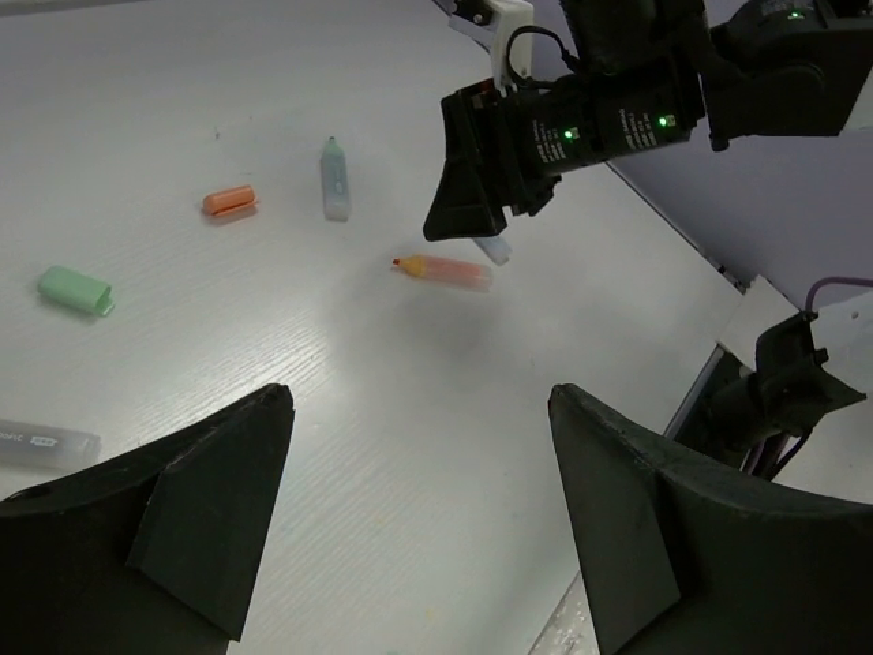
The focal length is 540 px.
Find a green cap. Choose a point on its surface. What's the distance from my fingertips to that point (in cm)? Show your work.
Where the fingertips would meet: pixel (419, 393), depth: about 14.9 cm
Green cap: pixel (68, 287), depth: about 36.5 cm
Ahead = object depth - fingertip depth = 36.5 - 14.9 = 21.6 cm
Right of the fingertips: about -25.1 cm
Down from the fingertips: about -4.9 cm
Straight-line distance = sqrt(ahead^2 + right^2 + down^2) = sqrt(21.6^2 + (-25.1)^2 + (-4.9)^2) = 33.5 cm
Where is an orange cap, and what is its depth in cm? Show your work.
Location: (238, 198)
Opposite edges: (203, 208), (254, 194)
Apparent span = sqrt((254 - 203)^2 + (208 - 194)^2) = 53 px
Physical span: about 4.4 cm
Distance from the camera = focal length * physical span / apparent span = 540 * 4.4 / 53 = 44.8 cm
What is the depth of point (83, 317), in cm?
37.4
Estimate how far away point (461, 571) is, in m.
0.390
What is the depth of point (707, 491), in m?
0.072
